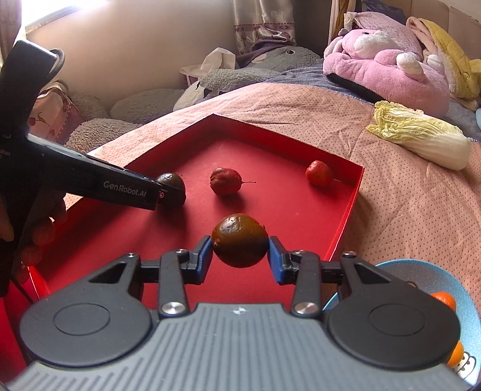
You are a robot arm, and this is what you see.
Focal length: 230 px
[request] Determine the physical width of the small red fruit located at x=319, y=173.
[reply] 33 mm.
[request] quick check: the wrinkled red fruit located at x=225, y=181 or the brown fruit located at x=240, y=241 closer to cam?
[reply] The brown fruit.
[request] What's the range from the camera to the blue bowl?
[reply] 150 mm.
